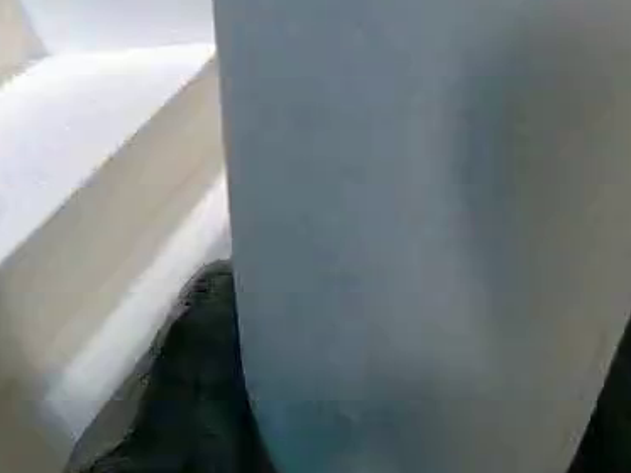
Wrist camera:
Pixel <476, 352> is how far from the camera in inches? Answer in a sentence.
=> From the lens, pixel <476, 352> is about 2.3in away.
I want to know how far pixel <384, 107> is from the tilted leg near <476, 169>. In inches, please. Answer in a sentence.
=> Pixel <384, 107> and the tilted leg near <476, 169> are 0.3in apart.
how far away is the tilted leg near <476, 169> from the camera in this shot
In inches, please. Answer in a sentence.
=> Looking through the camera, the tilted leg near <476, 169> is about 2.0in away.
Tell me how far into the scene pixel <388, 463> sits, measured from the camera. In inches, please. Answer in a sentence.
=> From where the picture was taken, pixel <388, 463> is about 2.6in away.
